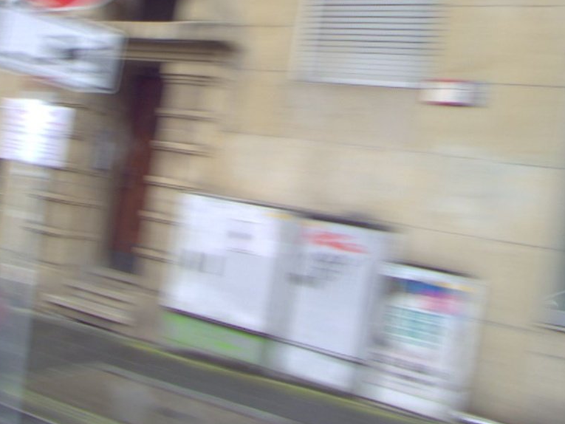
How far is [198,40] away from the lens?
7.07 m

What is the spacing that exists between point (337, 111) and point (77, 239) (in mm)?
3422

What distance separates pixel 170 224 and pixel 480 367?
318 cm

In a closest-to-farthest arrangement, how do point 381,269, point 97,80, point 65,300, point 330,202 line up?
point 97,80 → point 381,269 → point 330,202 → point 65,300

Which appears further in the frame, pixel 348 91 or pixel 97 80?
pixel 348 91

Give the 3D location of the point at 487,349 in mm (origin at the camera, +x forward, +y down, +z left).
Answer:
(5792, 1034, -1602)

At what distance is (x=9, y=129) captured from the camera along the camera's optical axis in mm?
8686

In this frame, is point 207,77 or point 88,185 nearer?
point 207,77

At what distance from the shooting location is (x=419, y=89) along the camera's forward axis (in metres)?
6.52

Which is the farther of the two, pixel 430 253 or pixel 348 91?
pixel 348 91

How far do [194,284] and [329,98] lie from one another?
205 centimetres

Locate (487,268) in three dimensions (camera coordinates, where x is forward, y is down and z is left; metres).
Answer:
(5.84, 0.43, -1.62)

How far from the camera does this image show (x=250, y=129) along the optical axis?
7.05 m

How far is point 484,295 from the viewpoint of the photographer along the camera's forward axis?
5835 millimetres

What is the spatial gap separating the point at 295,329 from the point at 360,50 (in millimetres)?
2562

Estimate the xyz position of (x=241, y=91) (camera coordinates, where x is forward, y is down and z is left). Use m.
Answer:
(7.12, -1.14, 0.41)

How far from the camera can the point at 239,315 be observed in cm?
643

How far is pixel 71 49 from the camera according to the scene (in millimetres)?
3715

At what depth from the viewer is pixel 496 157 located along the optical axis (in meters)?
5.87

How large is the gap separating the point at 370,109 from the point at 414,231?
3.64 feet

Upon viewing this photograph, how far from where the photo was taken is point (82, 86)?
12.3ft

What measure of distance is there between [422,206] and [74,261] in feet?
13.5

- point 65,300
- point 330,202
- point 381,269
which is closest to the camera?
point 381,269
